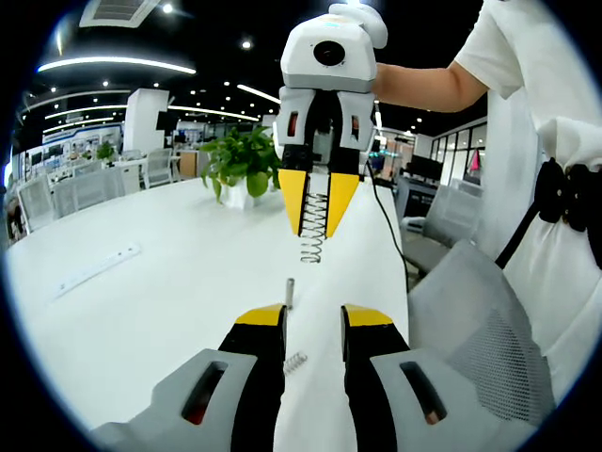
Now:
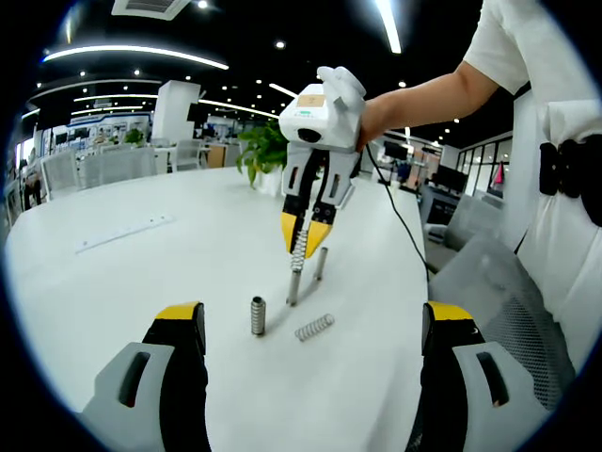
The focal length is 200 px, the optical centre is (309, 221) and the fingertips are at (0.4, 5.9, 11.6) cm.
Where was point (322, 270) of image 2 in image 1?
[291, 301]
